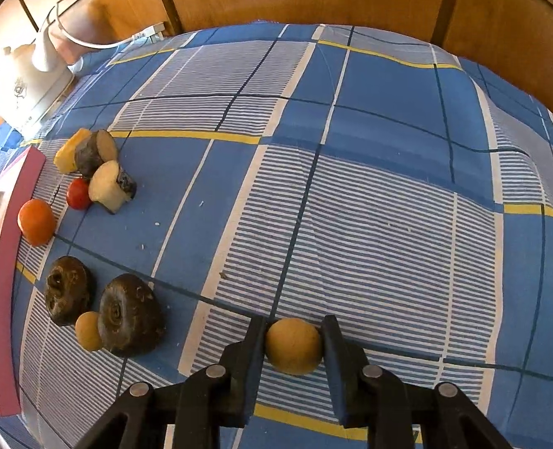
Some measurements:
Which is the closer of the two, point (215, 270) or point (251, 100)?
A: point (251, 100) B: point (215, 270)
B
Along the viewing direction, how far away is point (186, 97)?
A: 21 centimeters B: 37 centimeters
A
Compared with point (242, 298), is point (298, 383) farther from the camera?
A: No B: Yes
A
